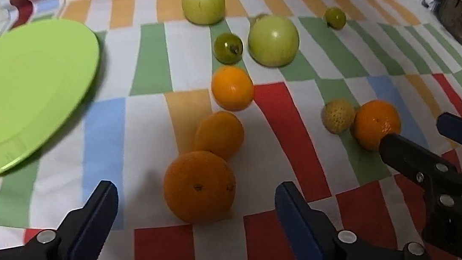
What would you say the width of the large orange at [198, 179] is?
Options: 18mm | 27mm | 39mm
39mm
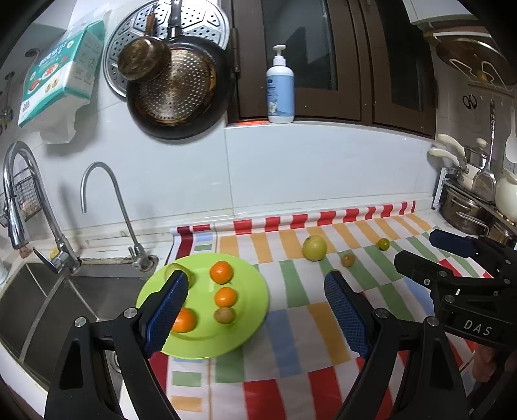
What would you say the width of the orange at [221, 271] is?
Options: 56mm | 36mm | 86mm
36mm
